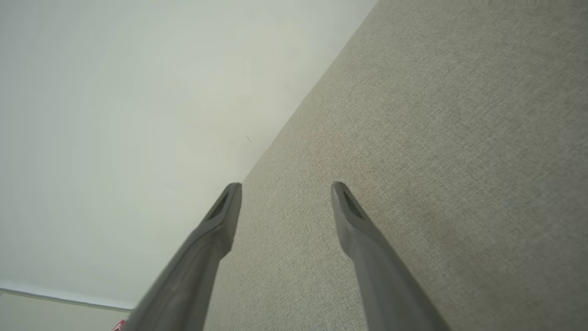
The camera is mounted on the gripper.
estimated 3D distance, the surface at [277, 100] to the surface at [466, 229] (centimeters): 52
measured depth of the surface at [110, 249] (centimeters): 82
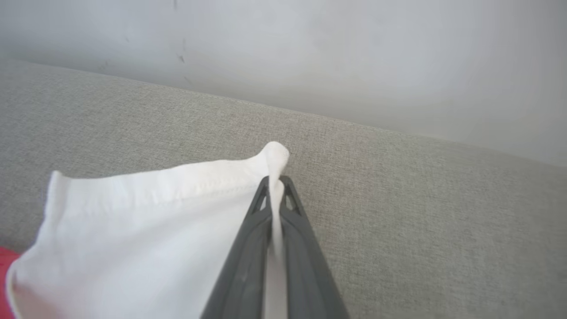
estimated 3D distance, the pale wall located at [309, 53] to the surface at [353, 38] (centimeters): 6
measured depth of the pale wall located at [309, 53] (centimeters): 28
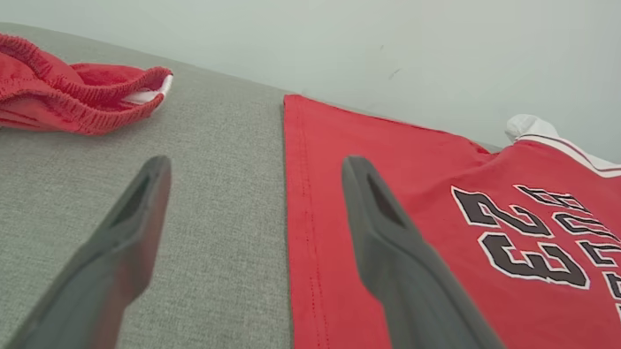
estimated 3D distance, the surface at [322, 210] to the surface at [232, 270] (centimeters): 8
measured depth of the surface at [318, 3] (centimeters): 58
